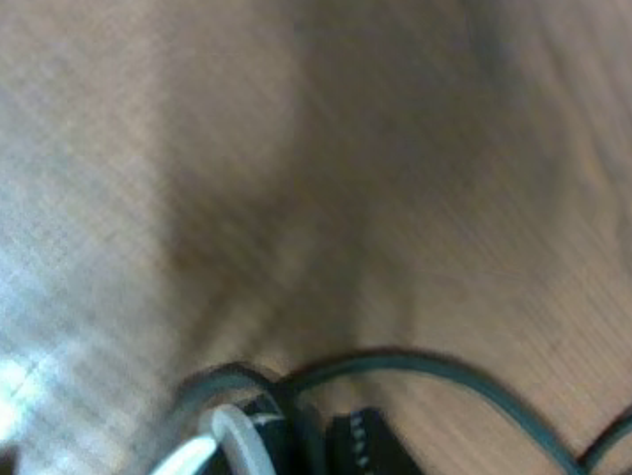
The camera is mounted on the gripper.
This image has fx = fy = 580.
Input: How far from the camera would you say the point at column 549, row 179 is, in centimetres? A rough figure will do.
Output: 18 centimetres
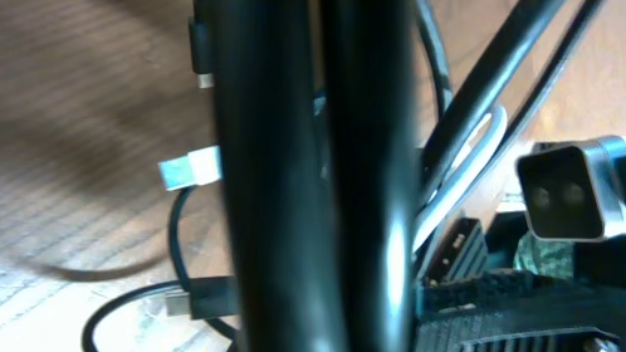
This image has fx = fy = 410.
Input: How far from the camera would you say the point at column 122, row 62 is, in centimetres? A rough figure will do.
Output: 19 centimetres
